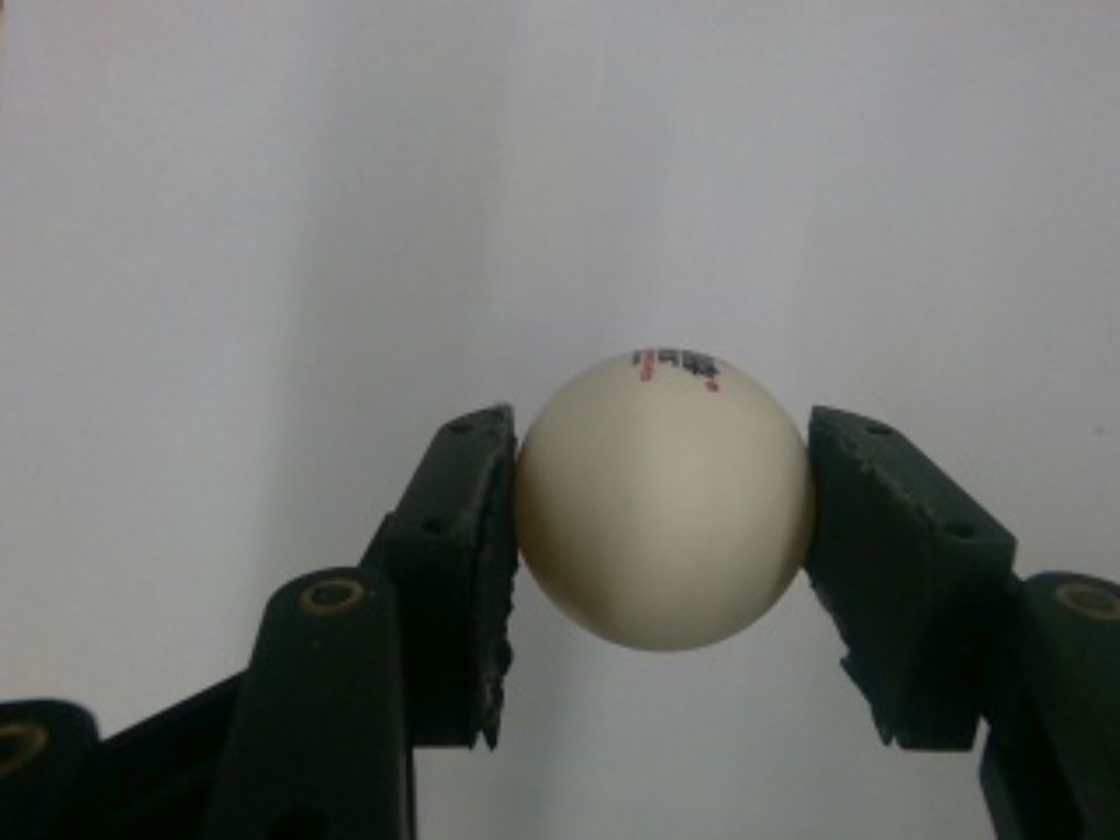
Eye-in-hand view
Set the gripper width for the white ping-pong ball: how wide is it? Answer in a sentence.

The real width of the white ping-pong ball is roughly 3.3 cm.

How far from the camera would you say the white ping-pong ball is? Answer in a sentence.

The z-distance from the camera to the white ping-pong ball is 7.6 cm.

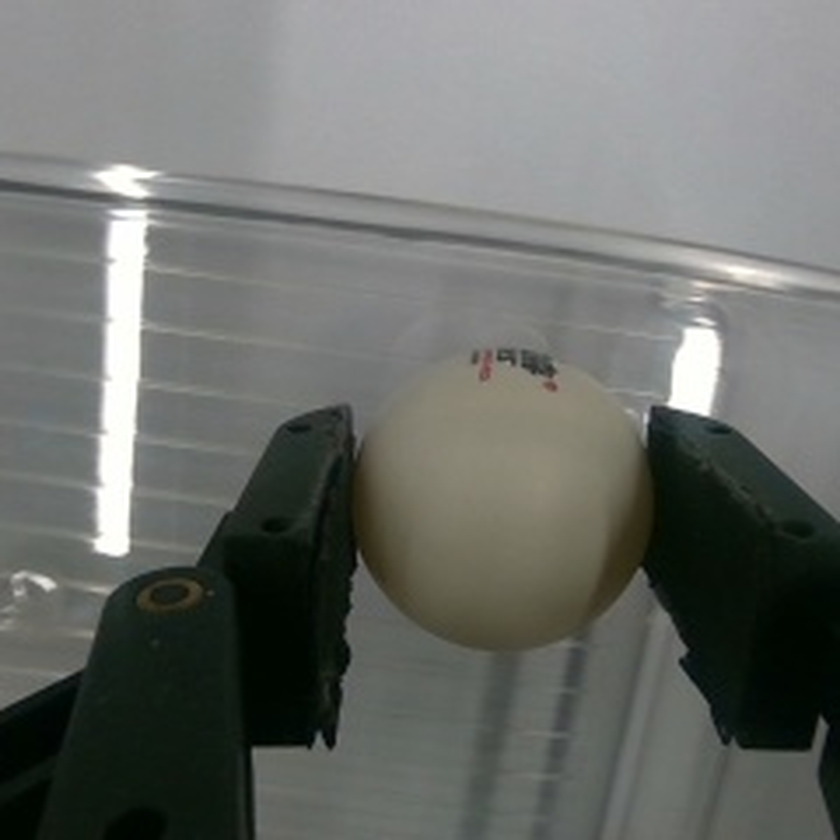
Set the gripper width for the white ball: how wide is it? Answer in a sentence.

The real width of the white ball is roughly 3.2 cm.

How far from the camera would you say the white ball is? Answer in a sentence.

The z-distance from the camera to the white ball is 7.4 cm.

